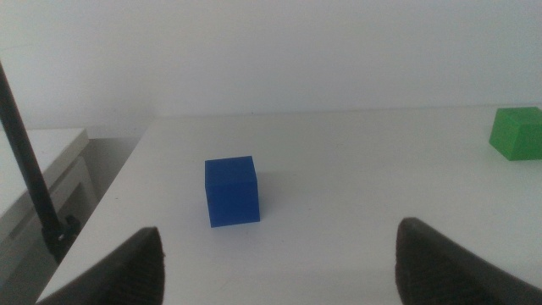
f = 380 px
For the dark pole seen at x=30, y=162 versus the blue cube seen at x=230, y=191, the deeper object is the dark pole.
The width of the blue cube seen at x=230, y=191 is 4.9 cm.
